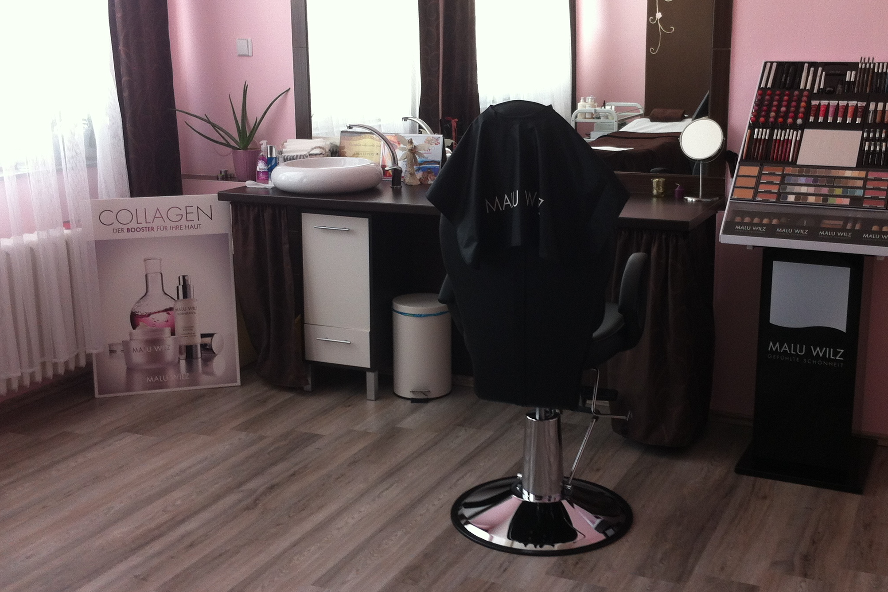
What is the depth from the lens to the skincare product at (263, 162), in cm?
496.0
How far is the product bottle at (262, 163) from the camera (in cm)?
496.0
